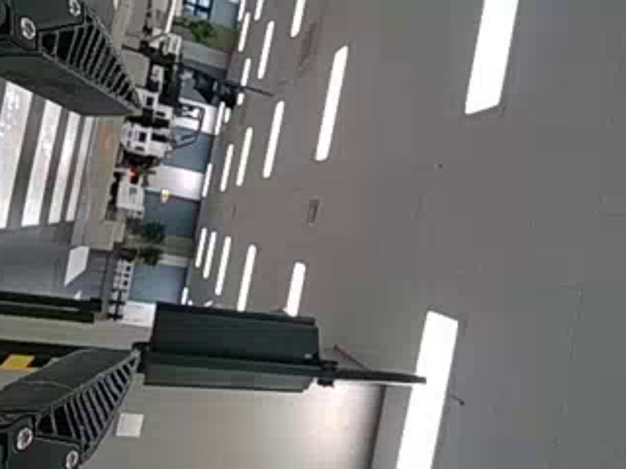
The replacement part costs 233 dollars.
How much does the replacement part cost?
The replacement part costs 233 dollars.
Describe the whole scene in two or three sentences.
The view is turned sideways and shows a large indoor room with a grey ceiling and many bright rectangular lights. Black ribbed gripper fingers reach in from the left edge, and a dark box-like object with a thin rod is near the lower middle. White equipment and some green plants are visible in the background at the upper left.
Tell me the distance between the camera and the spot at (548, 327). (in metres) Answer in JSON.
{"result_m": 1.79}
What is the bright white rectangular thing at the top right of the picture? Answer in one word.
Light
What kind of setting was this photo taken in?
It was taken indoors, in a large open room that looks like a lab or workspace.
